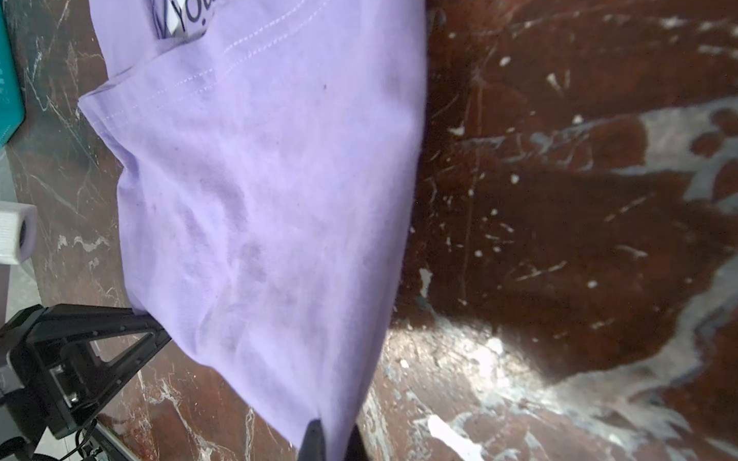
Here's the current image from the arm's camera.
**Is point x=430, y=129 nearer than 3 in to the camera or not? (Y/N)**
N

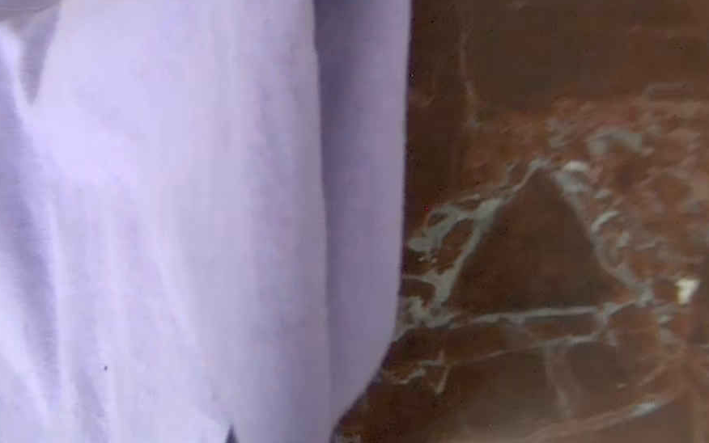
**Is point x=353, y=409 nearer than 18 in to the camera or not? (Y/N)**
Y

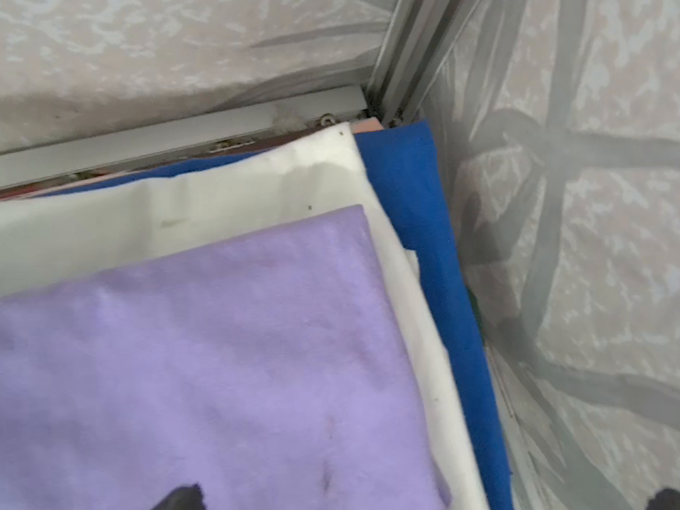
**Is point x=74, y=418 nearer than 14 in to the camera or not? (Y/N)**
Y

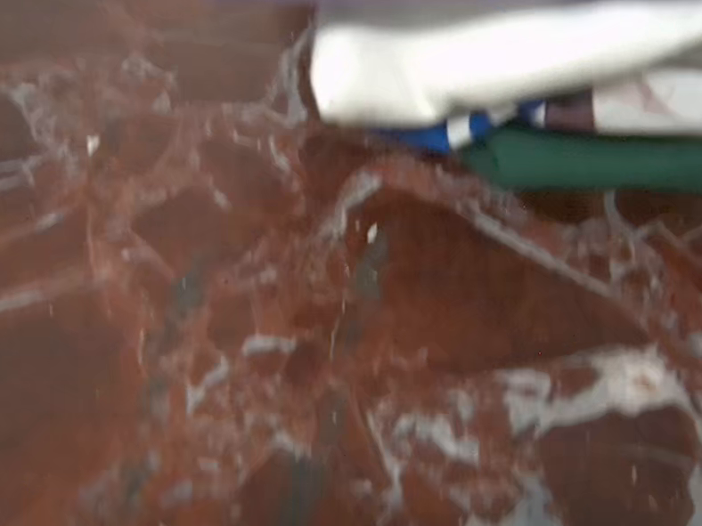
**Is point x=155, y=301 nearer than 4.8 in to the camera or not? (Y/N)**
N

